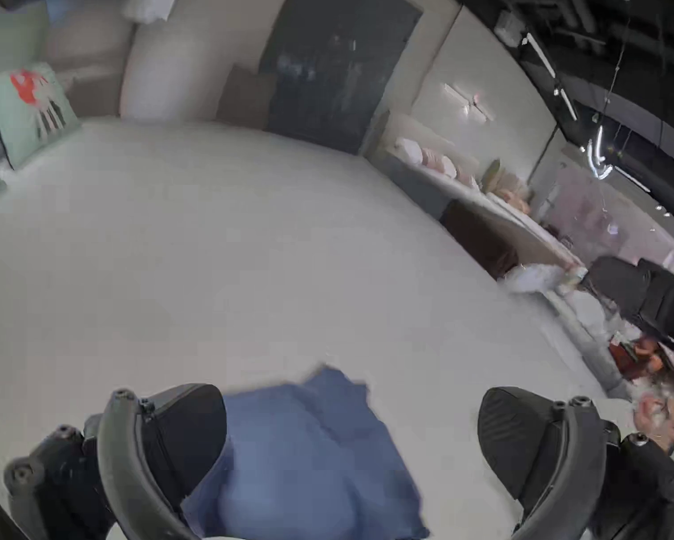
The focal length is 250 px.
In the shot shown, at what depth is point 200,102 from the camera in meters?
1.879

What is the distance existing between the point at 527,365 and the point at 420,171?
7.143 ft

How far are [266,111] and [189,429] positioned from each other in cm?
192.6

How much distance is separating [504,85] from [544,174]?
2.891 meters

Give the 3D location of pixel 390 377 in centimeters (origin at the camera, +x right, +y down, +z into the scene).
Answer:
(6.5, 13.5, 29.4)

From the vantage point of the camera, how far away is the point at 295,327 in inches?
12.24

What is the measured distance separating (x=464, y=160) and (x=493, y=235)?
231.5 centimetres

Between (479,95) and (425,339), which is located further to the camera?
(479,95)

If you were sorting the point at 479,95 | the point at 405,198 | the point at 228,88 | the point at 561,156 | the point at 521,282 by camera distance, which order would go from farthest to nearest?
the point at 561,156 → the point at 479,95 → the point at 521,282 → the point at 228,88 → the point at 405,198

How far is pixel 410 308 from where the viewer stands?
42.5cm

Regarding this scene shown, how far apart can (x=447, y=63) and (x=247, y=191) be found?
3435 millimetres

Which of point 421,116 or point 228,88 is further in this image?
point 421,116

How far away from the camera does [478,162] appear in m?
3.358

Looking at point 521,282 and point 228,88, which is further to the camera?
point 521,282

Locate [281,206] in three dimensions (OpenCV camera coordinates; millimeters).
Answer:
(-126, -142, 550)

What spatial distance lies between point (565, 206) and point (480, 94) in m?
4.647

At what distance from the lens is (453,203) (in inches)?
71.67

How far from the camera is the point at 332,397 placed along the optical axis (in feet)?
0.794

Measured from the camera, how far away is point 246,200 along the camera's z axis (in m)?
0.521

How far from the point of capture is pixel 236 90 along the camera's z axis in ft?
4.557

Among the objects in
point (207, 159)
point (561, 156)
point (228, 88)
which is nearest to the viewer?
point (207, 159)

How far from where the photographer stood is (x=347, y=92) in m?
2.374

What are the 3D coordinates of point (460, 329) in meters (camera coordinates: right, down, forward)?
(0.228, 0.111, 0.425)
